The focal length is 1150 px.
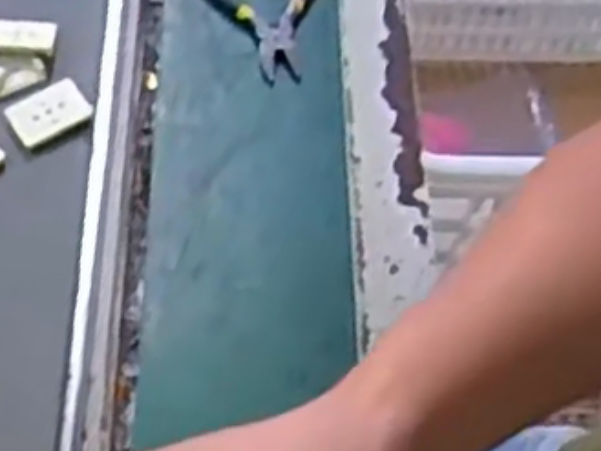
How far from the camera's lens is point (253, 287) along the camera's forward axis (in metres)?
0.550

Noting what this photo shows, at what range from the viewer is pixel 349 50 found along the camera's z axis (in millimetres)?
644

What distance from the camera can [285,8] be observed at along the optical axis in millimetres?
650

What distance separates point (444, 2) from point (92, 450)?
75.5cm

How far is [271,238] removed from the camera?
1.867 feet

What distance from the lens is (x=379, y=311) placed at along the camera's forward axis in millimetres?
551

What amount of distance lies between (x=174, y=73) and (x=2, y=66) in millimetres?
100

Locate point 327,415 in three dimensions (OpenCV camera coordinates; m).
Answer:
(0.008, 0.060, 0.378)

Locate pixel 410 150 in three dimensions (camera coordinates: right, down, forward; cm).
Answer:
(5.6, -3.9, 60.3)

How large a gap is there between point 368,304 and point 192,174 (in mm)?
111

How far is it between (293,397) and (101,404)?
0.085m

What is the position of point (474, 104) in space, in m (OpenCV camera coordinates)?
(0.179, -0.125, 1.210)

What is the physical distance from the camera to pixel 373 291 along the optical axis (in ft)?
1.829

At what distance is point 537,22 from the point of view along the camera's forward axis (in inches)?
46.74

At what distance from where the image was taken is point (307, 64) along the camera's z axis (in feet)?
2.091

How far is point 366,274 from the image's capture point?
0.562 metres

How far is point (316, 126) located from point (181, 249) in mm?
106
